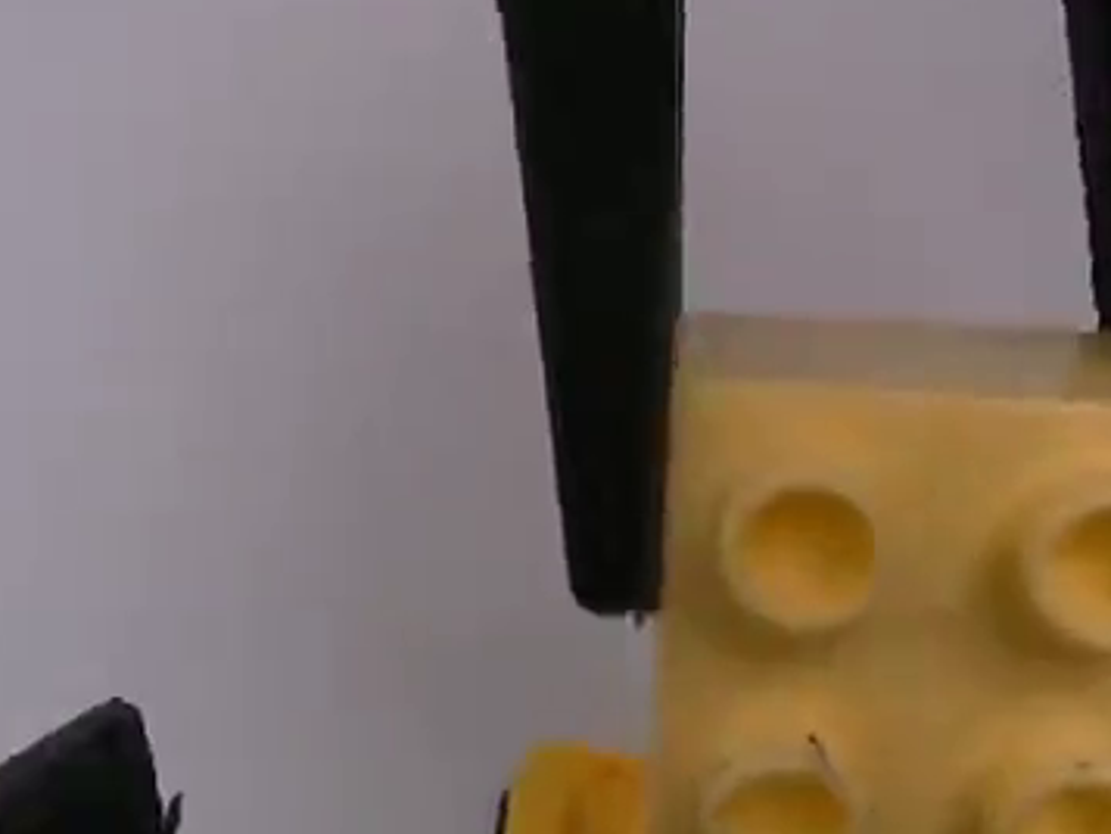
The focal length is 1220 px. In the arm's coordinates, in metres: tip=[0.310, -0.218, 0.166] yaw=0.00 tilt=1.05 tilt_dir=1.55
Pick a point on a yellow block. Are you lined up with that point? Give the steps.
Yellow block: pixel (935, 651)
Going straight down, the gripper lands at: (658, 763)
Error right in the image: about 0.013 m
Error up in the image: about -0.003 m
Image right, in the arm's axes = (cos(yaw), sin(yaw)) = (cos(0.00), sin(0.00)) = (1.000, 0.000)
Image up, in the arm's axes = (-sin(yaw), cos(yaw)) = (0.000, 1.000)
Move = error right * image right + error up * image up = 0.013 * (1.000, 0.000) + (-0.003) * (0.000, 1.000) = (0.013, -0.003) m
New position = tip + move = (0.310, -0.218) + (0.013, -0.003) = (0.323, -0.221) m
Distance to move = sqrt(0.013^2 + (-0.003)^2) = 0.013 m
Lined up (within 0.02 m)? 0.013 < 0.02, so yes
